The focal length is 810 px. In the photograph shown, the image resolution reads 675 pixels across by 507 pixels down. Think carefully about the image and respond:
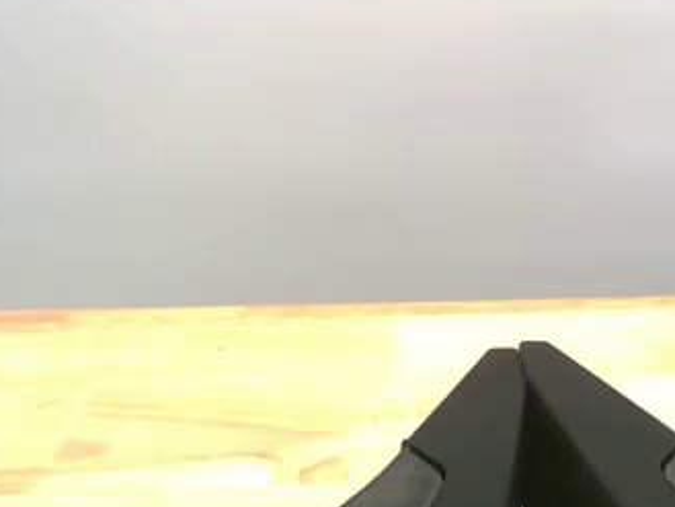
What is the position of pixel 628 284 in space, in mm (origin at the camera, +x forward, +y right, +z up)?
(1065, 398, -42)

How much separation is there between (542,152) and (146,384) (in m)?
0.691

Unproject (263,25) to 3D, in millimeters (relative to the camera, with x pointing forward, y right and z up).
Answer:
(952, -84, 266)

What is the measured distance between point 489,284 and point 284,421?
0.709 m

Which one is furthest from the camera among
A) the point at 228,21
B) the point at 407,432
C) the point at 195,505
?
the point at 228,21

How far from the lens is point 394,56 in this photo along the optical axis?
95.9cm

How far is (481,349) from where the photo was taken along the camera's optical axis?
17.83 inches

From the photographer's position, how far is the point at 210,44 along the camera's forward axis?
964 mm

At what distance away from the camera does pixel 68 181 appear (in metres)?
1.040

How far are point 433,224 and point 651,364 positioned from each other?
62.2 cm

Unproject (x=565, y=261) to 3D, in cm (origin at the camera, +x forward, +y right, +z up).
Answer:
(105.6, 30.5, -1.1)

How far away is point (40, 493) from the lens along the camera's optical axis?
1.207ft

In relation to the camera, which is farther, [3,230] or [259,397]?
[3,230]

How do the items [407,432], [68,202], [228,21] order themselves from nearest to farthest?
1. [407,432]
2. [228,21]
3. [68,202]

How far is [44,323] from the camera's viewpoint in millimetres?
511

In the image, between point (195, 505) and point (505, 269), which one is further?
point (505, 269)

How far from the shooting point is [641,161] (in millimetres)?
996

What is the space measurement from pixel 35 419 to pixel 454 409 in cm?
37.7

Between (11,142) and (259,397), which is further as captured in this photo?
(11,142)

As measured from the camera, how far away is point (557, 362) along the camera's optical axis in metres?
0.097

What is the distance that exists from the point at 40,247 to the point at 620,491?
1.091 metres

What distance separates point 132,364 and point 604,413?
408 mm

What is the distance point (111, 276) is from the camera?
3.578 ft
